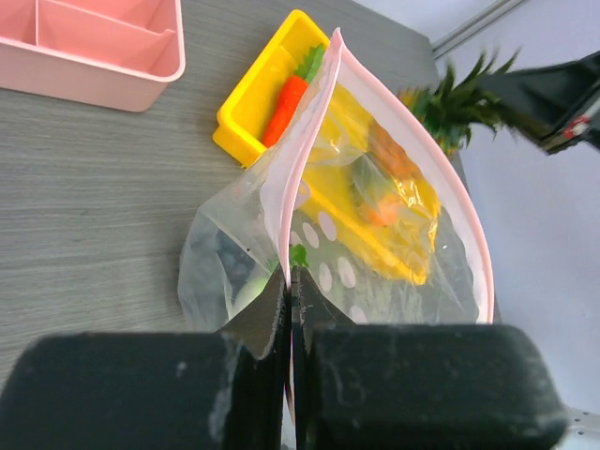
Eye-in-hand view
depth from camera for the spot at <107, 73>
approximately 319 mm

depth from camera for the spot at <87, 126>
approximately 366 mm

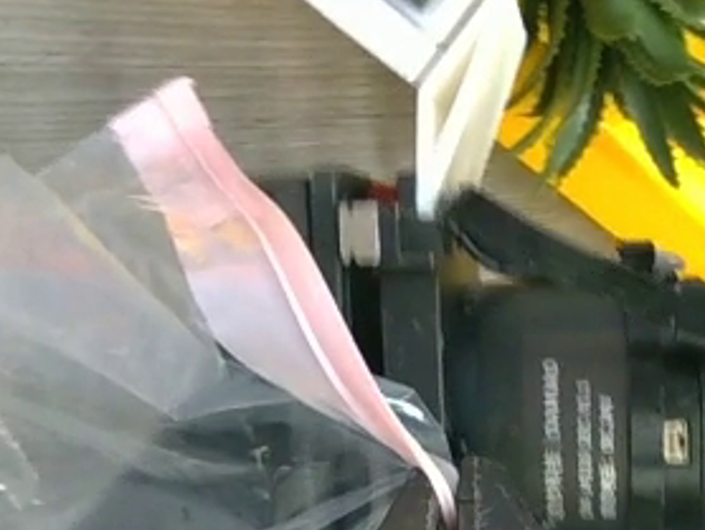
depth from camera for the spot at <498, 16>
approximately 189 mm

depth from camera for the spot at <635, 82>
approximately 301 mm

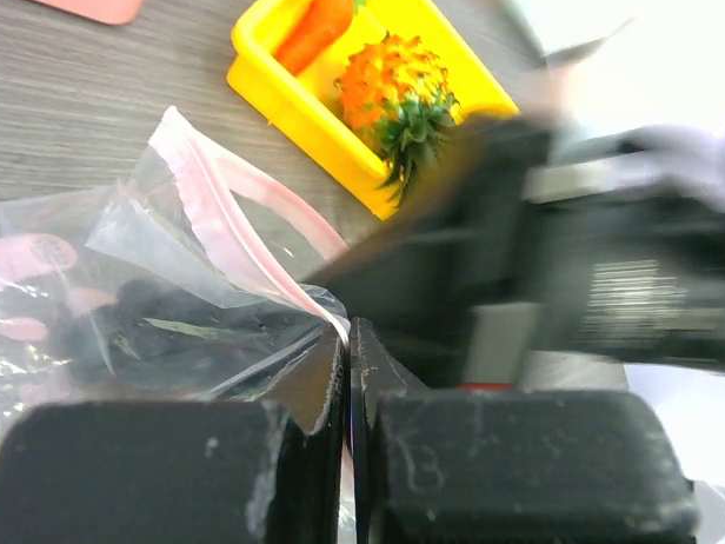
depth from camera for the spot at <11, 55>
approximately 290 mm

depth from camera for the spot at <470, 6>
approximately 683 mm

